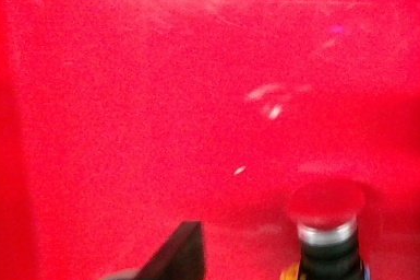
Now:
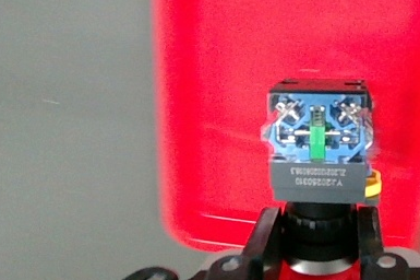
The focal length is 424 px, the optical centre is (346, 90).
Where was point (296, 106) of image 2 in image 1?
moved
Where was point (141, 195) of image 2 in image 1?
out of view
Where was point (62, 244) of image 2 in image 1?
out of view
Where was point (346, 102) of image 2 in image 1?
moved
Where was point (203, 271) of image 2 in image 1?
on the gripper
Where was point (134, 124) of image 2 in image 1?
out of view
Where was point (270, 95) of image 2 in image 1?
moved
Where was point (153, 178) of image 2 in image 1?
out of view
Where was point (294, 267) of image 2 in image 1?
out of view
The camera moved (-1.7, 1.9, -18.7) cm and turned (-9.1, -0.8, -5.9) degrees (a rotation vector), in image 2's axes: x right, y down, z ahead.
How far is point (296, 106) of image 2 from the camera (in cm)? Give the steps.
Same point in image 1: it moved, so can't triangulate
Estimated depth ≈ 13.9 cm
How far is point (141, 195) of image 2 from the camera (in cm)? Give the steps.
Same point in image 1: out of view, so can't triangulate
Estimated depth ≈ 47.1 cm
